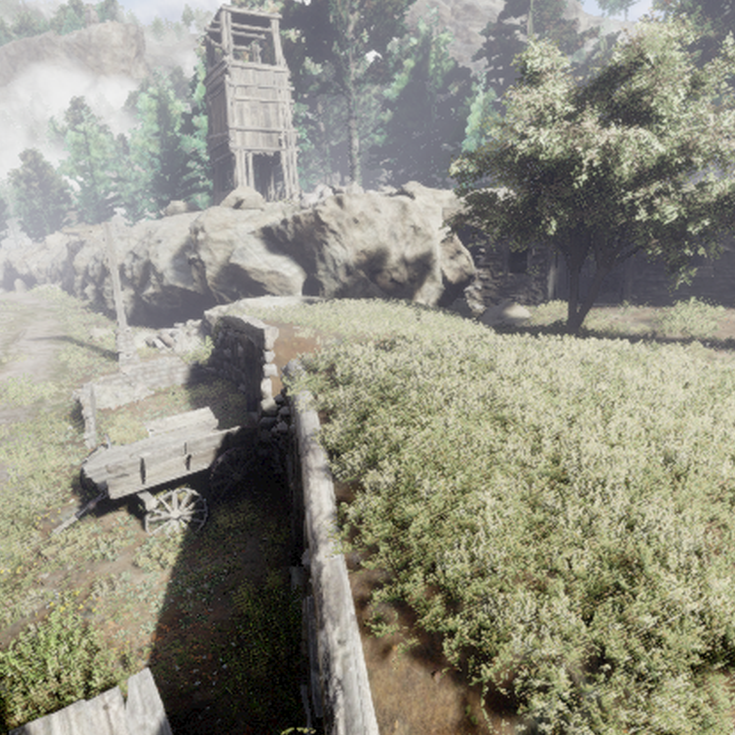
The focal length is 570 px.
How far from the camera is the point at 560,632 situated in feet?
11.2

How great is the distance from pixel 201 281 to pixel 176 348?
3.23 m

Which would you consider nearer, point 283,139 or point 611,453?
point 611,453

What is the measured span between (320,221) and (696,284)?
11927 mm

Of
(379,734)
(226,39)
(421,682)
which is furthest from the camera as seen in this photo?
(226,39)

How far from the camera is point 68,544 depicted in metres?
9.35

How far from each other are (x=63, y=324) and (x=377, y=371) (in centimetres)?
2387

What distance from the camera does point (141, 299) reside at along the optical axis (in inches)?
1047

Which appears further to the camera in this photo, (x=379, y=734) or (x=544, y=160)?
(x=544, y=160)

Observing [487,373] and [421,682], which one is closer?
[421,682]

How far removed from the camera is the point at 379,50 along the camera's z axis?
110 feet

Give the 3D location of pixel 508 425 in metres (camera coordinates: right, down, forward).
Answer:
(1.42, 0.61, 5.85)

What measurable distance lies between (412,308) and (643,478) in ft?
37.5

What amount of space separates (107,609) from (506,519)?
6.55m

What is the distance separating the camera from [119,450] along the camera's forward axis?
36.2 feet

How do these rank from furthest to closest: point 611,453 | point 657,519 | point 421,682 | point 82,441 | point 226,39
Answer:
point 226,39 → point 82,441 → point 611,453 → point 657,519 → point 421,682

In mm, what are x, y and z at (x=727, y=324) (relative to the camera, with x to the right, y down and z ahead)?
(9566, -1061, 16189)

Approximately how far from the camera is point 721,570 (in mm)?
3801

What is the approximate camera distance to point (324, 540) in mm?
4839

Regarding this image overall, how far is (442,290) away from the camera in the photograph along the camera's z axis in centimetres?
2353

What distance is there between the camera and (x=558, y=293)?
2091cm

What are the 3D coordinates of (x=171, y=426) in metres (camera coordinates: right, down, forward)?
(-4.23, 1.30, 11.87)

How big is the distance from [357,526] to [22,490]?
9448 millimetres
